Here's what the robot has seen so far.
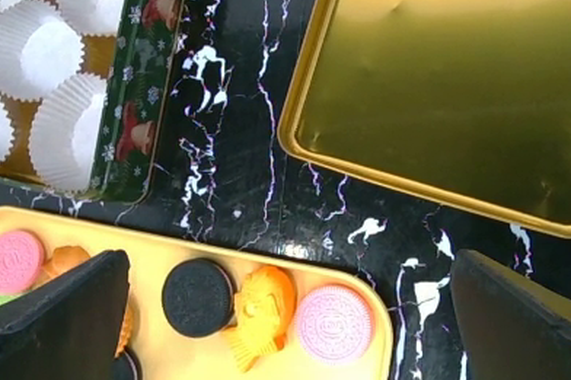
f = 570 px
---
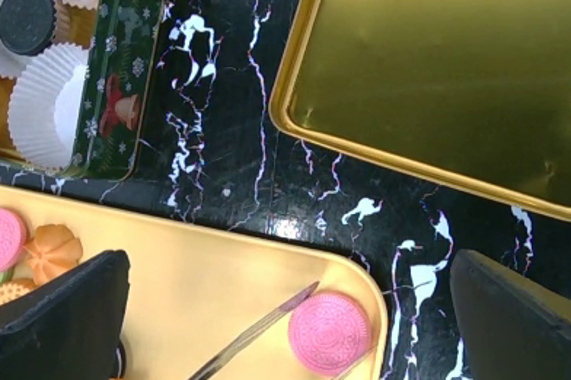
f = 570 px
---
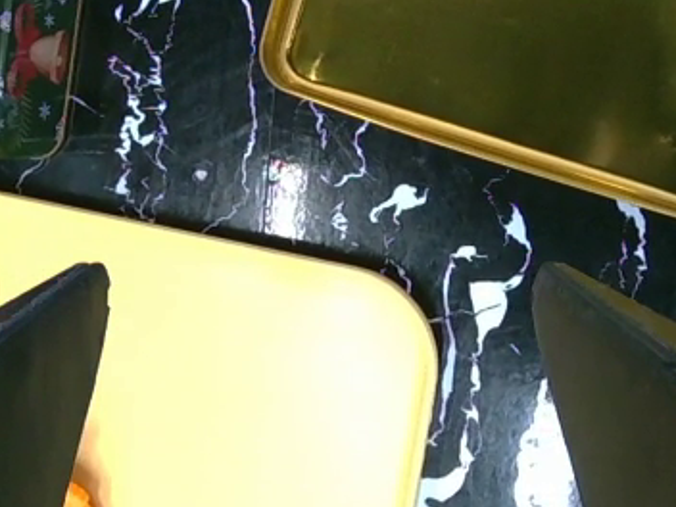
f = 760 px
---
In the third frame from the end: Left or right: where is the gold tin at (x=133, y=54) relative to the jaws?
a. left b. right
a.

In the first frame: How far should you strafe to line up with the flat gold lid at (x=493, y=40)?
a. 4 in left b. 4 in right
b.

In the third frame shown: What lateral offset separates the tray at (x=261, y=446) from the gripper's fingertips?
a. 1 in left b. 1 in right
a.

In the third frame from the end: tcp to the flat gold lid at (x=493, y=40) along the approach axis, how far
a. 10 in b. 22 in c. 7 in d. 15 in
c.

